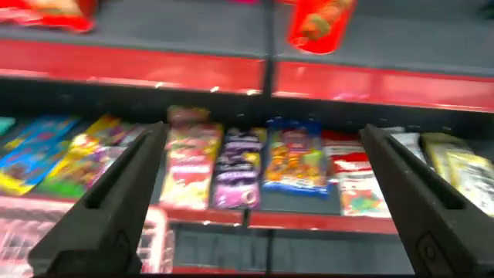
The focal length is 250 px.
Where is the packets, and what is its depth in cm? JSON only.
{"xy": [239, 165], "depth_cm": 66.1}
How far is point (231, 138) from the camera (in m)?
0.720
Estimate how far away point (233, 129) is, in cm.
74.7
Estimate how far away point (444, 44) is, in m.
0.326
